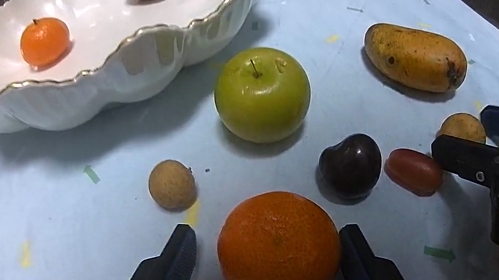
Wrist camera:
Q: Please work out how wide the green apple is. I need it in meters.
A: 0.044 m
Q: How far from the white scalloped bowl @ x=131, y=48 is the green apple @ x=263, y=87? I need it in meters.
A: 0.061 m
Q: Along the viewing direction, how far away is the small tan fruit @ x=173, y=187? I need it in meters.
A: 0.133 m
